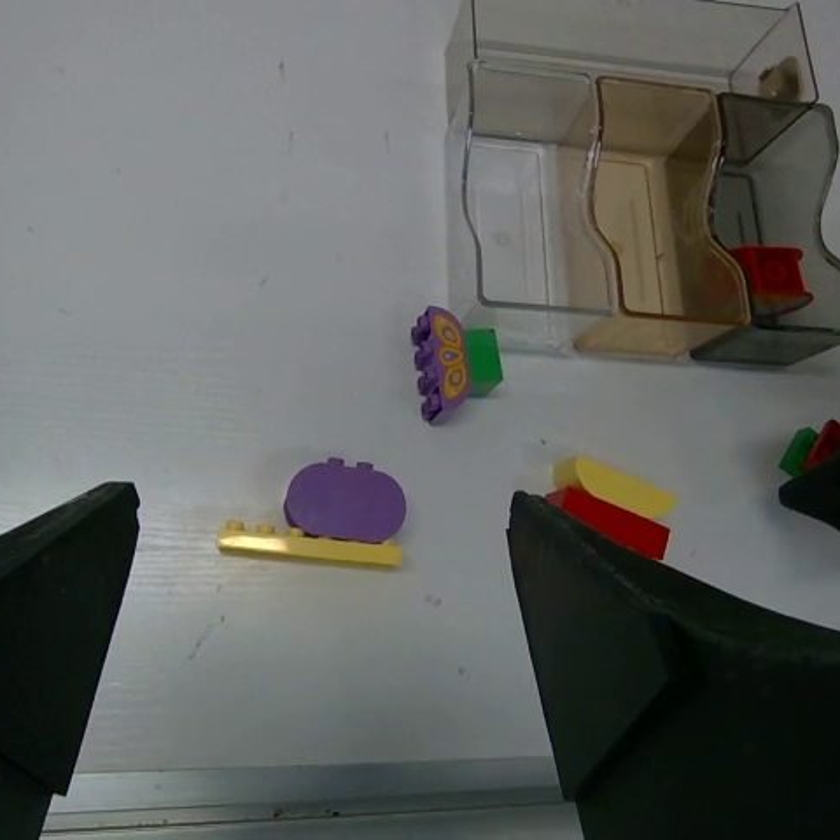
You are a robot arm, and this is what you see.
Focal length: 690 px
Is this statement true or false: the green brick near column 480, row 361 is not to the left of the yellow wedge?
False.
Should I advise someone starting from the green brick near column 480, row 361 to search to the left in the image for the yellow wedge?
No.
